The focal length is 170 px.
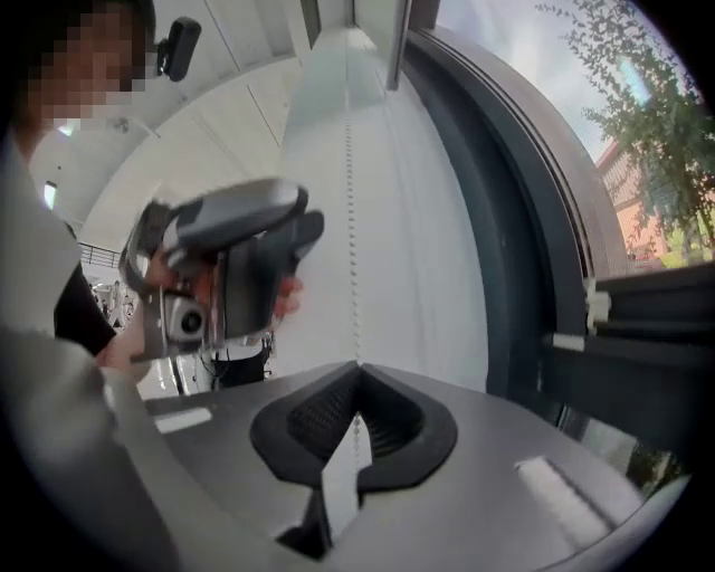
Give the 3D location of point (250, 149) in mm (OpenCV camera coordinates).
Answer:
(-1238, -1534, 1418)

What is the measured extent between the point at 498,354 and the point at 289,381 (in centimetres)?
19.3

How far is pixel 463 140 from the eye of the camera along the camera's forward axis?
15.0 centimetres

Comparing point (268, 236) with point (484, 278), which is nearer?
point (268, 236)

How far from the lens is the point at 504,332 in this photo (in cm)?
13.4

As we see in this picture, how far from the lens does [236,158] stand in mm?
1477

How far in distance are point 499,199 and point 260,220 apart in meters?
0.21

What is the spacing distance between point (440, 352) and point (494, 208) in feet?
0.52

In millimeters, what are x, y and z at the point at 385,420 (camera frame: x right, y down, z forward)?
(14, 73, 75)

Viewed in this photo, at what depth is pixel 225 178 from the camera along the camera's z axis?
1.73m

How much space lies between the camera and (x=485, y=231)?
0.492 ft

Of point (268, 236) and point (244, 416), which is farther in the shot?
point (268, 236)

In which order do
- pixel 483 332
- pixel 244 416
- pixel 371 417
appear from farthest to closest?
pixel 483 332
pixel 371 417
pixel 244 416

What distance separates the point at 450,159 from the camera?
0.580ft

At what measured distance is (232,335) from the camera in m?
0.09

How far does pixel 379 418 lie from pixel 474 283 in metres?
0.16

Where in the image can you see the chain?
[352,248]

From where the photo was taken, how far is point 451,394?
0.07 m
